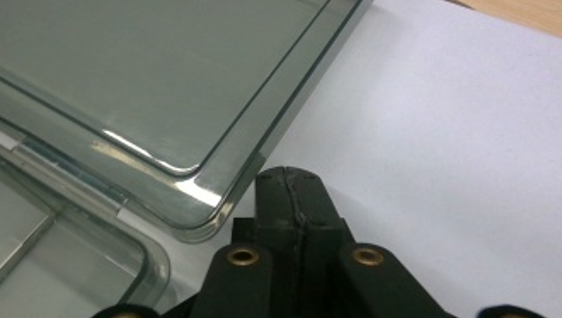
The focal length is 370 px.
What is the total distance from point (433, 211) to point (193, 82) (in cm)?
9.3

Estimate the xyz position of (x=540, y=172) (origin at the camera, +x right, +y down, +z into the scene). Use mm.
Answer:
(85, 5, 127)

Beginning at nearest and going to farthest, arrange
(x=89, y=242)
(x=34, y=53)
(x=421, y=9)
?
(x=89, y=242) < (x=34, y=53) < (x=421, y=9)

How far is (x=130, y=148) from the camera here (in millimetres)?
119

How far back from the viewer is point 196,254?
94 millimetres

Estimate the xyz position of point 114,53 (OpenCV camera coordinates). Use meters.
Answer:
(-0.064, -0.041, 0.140)

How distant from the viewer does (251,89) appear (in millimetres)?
136

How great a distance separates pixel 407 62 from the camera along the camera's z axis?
14.8 centimetres

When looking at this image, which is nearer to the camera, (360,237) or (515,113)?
(360,237)

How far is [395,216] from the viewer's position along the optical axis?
0.383 ft

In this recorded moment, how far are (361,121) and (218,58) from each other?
2.31 inches

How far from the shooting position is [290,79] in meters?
0.140

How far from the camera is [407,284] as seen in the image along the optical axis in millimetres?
62

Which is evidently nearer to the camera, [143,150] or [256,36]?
[143,150]

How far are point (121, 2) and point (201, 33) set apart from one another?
0.039 m

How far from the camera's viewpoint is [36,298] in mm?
96

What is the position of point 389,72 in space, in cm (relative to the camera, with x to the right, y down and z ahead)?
(4.1, -3.3, 14.5)

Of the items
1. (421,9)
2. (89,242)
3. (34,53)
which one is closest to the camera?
(89,242)

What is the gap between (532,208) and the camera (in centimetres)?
12.1

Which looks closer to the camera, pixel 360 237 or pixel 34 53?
pixel 360 237

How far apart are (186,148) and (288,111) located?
0.126 ft

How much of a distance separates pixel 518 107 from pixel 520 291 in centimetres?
6.6

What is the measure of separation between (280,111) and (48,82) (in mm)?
86
